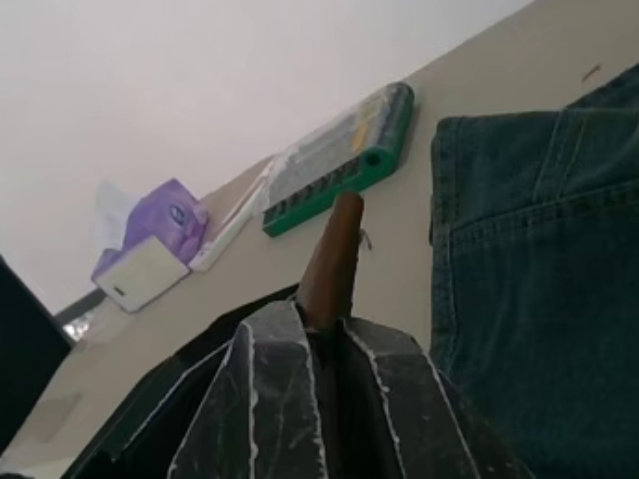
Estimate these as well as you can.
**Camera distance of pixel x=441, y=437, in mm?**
66

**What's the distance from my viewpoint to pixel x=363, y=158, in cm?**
57.7

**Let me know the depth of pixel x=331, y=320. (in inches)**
3.7

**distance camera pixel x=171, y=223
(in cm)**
76.0

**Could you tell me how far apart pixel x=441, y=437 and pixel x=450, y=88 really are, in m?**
0.583

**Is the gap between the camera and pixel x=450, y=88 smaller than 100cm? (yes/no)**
Yes

